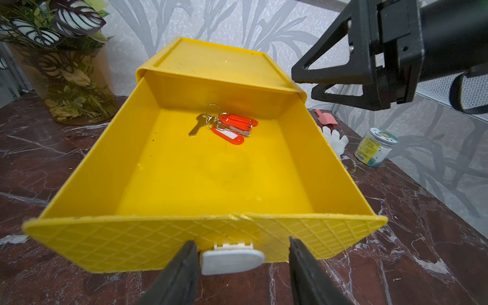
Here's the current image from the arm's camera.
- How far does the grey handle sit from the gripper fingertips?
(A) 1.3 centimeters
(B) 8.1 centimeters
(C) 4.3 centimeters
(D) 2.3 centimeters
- A
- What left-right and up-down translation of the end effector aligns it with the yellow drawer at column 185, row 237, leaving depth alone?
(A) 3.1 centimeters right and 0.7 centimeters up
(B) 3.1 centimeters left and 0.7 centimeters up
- B
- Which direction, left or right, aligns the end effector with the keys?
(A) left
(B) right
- A
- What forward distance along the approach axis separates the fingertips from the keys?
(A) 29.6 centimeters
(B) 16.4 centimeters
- B
